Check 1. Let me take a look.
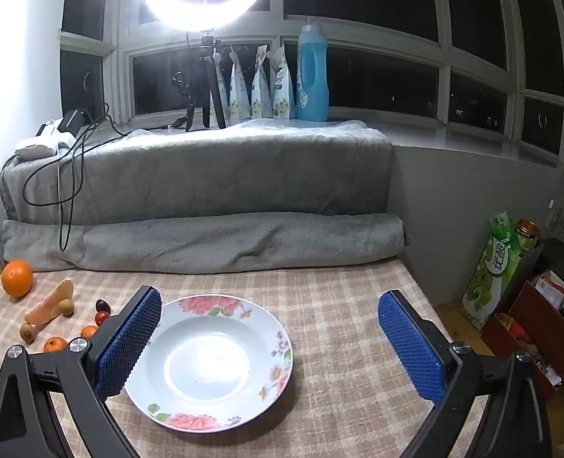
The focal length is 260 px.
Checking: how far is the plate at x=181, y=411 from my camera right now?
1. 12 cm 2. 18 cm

2. 18 cm

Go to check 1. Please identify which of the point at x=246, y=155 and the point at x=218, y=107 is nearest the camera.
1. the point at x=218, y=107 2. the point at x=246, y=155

2. the point at x=246, y=155

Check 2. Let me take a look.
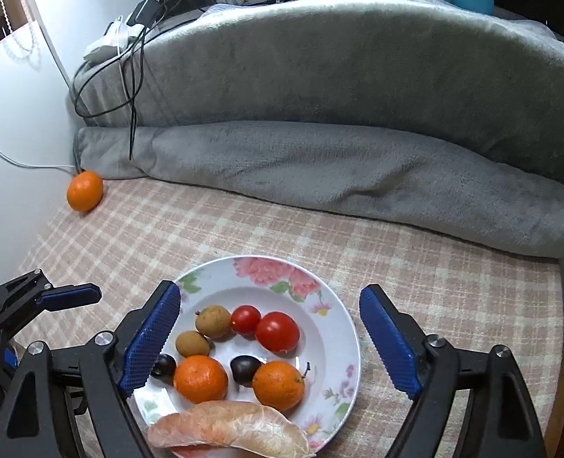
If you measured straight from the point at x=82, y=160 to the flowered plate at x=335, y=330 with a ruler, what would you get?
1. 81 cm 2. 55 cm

2. 55 cm

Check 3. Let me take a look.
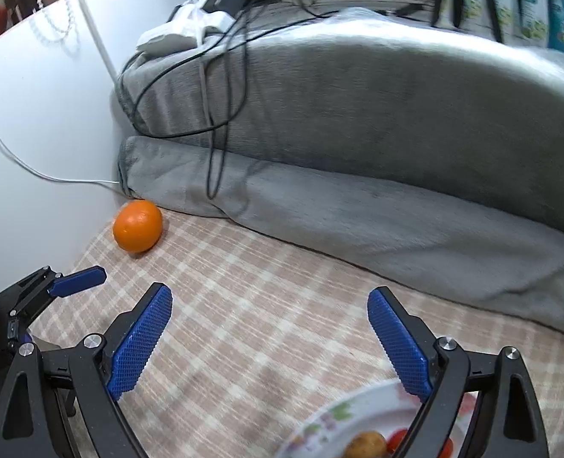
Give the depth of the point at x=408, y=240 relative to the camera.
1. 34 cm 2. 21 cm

2. 21 cm

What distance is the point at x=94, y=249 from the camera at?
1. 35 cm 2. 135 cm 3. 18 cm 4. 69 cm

1. 35 cm

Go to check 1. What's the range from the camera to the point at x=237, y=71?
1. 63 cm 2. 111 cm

1. 63 cm

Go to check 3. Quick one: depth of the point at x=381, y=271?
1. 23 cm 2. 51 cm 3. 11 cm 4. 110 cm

1. 23 cm

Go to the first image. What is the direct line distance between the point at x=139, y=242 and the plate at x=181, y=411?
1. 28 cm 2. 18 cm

1. 28 cm

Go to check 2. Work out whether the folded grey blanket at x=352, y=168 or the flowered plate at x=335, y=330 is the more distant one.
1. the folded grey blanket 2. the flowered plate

1. the folded grey blanket

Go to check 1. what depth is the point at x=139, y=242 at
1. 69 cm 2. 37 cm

2. 37 cm

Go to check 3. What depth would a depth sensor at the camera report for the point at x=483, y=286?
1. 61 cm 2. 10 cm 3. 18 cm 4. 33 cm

3. 18 cm

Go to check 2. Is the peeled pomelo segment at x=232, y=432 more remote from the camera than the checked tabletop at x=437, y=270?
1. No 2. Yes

1. No

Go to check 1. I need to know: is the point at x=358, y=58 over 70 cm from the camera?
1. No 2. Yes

2. Yes

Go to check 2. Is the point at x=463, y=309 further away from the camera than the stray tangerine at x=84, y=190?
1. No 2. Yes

1. No

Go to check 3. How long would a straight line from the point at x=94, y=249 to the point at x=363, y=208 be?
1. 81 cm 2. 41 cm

2. 41 cm

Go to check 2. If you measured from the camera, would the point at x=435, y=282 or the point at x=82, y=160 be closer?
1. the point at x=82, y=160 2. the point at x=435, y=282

2. the point at x=435, y=282

